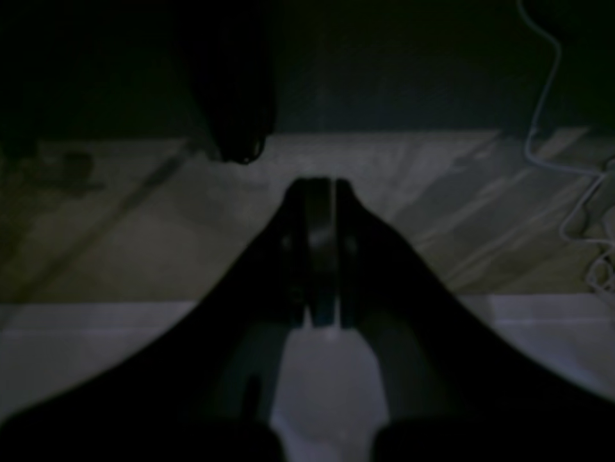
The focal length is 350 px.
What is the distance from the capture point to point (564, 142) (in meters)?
0.430

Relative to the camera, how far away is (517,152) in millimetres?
444

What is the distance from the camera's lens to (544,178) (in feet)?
1.547

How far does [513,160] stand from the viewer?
452 mm

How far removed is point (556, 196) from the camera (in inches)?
19.45
